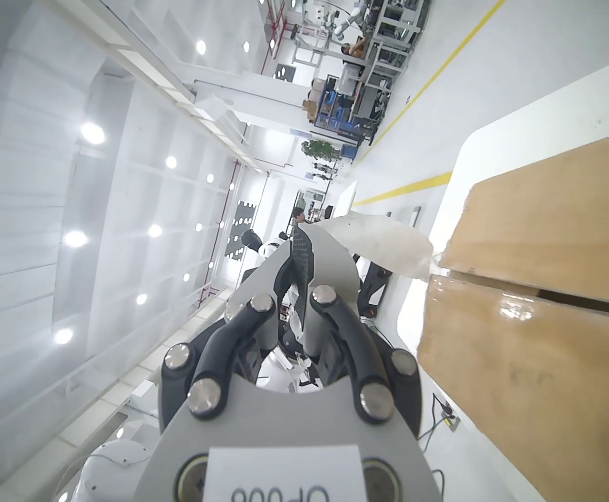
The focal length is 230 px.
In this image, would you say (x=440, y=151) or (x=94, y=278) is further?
(x=94, y=278)

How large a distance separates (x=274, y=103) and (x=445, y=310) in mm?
6067

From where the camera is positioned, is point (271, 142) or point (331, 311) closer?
point (331, 311)

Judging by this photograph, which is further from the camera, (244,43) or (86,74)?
(244,43)

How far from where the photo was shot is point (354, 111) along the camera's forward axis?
16.257 feet

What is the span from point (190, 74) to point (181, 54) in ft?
1.11

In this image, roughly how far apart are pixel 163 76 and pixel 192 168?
2.30 m

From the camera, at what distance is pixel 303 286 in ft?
0.34

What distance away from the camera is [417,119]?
263.1 cm

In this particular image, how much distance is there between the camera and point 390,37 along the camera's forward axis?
382.7cm

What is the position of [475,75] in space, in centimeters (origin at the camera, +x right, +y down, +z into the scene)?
(139.9, -131.6, 160.7)

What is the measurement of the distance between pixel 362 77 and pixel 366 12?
1068mm

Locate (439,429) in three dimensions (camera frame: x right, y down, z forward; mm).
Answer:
(728, 928, 1064)

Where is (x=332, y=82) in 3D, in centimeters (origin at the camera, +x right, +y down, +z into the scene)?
(88.0, -386.6, 523.9)

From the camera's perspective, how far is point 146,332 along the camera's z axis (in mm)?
5768

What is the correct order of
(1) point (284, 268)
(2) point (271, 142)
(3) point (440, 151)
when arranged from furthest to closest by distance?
1. (2) point (271, 142)
2. (3) point (440, 151)
3. (1) point (284, 268)

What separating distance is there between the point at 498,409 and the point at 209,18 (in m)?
6.32

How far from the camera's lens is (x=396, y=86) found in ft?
13.70

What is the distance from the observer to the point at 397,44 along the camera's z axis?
3.77m

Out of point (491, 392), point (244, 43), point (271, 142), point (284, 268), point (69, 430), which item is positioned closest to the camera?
point (284, 268)

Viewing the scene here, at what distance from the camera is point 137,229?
4653mm

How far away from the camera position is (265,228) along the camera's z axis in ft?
24.06

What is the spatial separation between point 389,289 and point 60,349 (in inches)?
214.05
